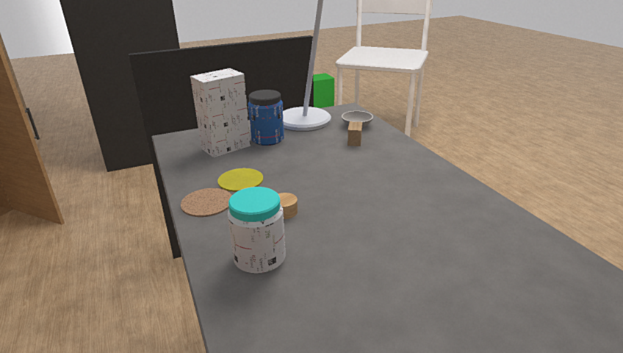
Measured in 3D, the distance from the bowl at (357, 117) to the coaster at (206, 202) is 48.7 centimeters.
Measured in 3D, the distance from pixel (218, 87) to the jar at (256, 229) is 41.3 centimeters.
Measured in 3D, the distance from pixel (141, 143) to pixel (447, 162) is 175.0 centimeters.
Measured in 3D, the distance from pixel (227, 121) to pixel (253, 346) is 53.0 centimeters.
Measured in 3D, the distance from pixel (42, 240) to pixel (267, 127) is 127.5 centimeters.
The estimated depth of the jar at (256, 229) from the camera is 55.4 centimeters.
